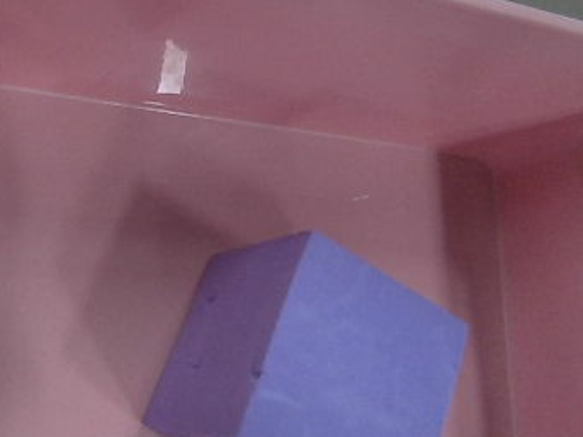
Question: How far is it from the spot at (x=357, y=274) over to the spot at (x=97, y=119)? Report lengths in inches.
Answer: 3.9 inches

Question: distance camera the spot at (x=9, y=21)
Report lengths in inches.
Answer: 8.0 inches

Question: What's the camera's distance to the spot at (x=228, y=235)? Report lengths in inches.
Answer: 10.9 inches

Question: At what distance from the camera does the spot at (x=357, y=274) appear? Report lengths in inches.
Answer: 9.0 inches

Question: depth from camera for the spot at (x=97, y=119)
Report lengths in inches.
Answer: 10.1 inches

Question: 24 inches — is the spot at (x=107, y=305) closer than that to the camera? Return a boolean.
Answer: True

Question: How far into the scene is the spot at (x=242, y=308), counting from the camera? Report lengths in inches.
Answer: 9.2 inches

Question: Give the depth of the spot at (x=381, y=51) relative to the camera. Report lengths in inches.
Answer: 9.3 inches

